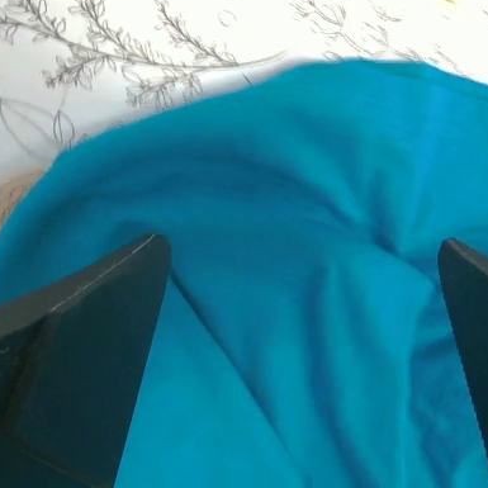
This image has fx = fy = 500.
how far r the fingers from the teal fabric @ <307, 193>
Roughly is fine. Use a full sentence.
Measured from the fingertips, the teal fabric @ <307, 193> is 5 centimetres away.

